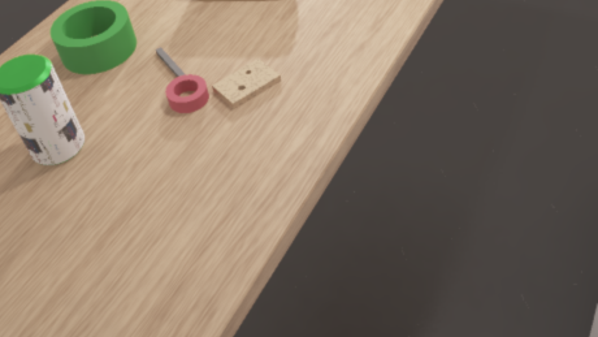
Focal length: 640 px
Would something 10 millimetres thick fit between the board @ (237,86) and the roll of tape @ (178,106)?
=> No
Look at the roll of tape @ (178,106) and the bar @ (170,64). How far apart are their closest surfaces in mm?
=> ~8 millimetres
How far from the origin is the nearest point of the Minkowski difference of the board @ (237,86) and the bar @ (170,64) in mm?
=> ~44 millimetres
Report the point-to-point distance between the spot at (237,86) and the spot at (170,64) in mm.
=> ~110 millimetres
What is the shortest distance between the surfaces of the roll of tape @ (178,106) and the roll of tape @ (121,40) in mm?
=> ~108 millimetres
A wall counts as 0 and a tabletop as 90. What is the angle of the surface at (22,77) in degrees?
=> ~90 deg
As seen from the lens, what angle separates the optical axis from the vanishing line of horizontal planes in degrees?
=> ~49 deg
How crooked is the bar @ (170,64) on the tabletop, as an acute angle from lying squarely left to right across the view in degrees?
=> ~56 deg
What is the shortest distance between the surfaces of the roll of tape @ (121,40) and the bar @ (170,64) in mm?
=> ~36 millimetres
